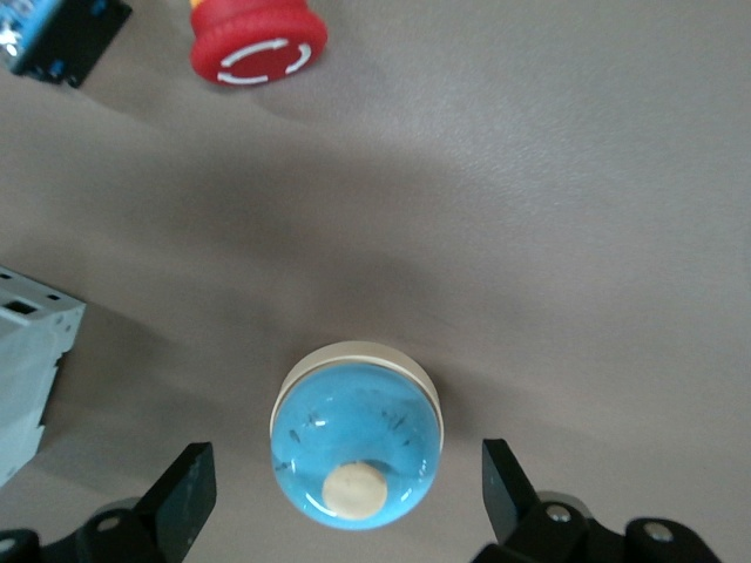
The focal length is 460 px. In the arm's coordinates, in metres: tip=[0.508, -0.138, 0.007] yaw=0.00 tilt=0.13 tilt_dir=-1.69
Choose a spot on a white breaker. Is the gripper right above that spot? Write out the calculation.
White breaker: pixel (40, 319)
Going straight down, the gripper lands at: (348, 448)
Gap right in the image ≈ -0.095 m
Gap up in the image ≈ 0.053 m
Image right, in the arm's axes = (cos(yaw), sin(yaw)) = (cos(0.00), sin(0.00)) = (1.000, 0.000)
Image up, in the arm's axes = (-sin(yaw), cos(yaw)) = (0.000, 1.000)
Move = gap right × image right + gap up × image up = -0.095 × (1.000, 0.000) + 0.053 × (0.000, 1.000) = (-0.095, 0.053) m
New position = tip + move = (0.508, -0.138) + (-0.095, 0.053) = (0.413, -0.085) m
Distance to move = √((-0.095)² + 0.053²) = 0.109 m
Lined up (within 0.02 m)? 0.109 ≥ 0.02, so no
